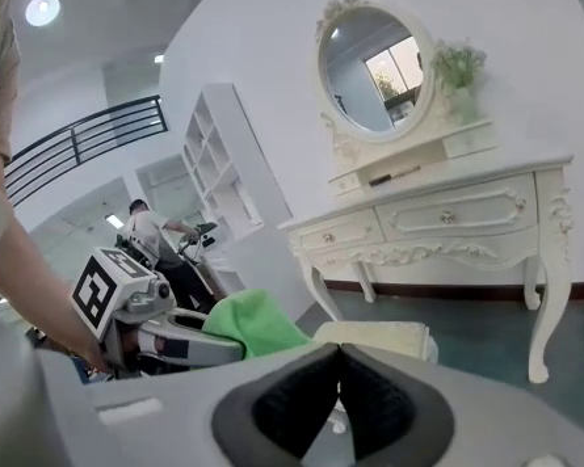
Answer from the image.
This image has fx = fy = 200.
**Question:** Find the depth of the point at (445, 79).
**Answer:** About 479 millimetres

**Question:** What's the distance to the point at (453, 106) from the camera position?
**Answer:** About 511 millimetres

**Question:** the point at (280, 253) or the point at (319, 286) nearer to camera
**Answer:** The point at (319, 286)

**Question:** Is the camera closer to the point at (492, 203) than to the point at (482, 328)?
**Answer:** Yes

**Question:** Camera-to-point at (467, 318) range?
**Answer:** About 689 millimetres

